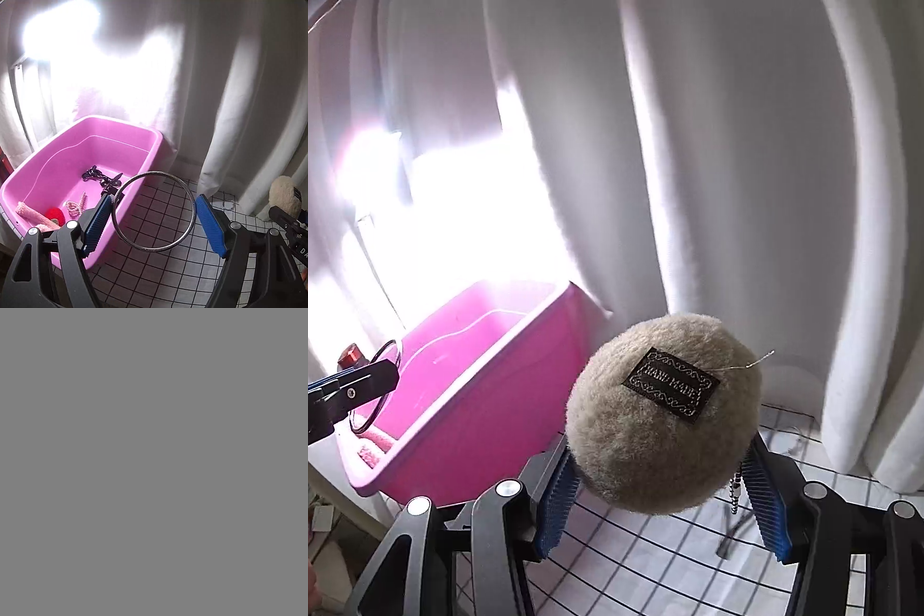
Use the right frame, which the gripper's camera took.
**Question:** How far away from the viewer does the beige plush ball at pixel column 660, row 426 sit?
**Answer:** about 8.5 cm

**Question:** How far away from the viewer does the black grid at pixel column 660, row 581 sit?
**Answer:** about 26.3 cm

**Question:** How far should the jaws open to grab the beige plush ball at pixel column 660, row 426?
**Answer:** about 6.0 cm

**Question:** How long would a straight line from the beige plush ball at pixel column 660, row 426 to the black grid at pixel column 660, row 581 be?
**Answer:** about 27.7 cm

